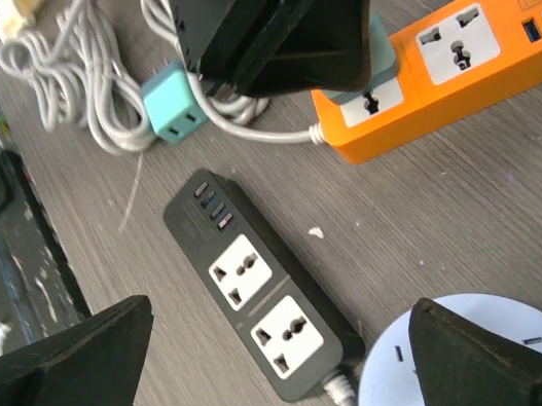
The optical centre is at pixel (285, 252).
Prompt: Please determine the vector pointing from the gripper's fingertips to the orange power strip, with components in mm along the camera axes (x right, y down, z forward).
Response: (101, -118, 67)

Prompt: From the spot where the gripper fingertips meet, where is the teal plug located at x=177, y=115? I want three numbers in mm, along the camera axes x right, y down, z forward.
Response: (-75, -117, 173)

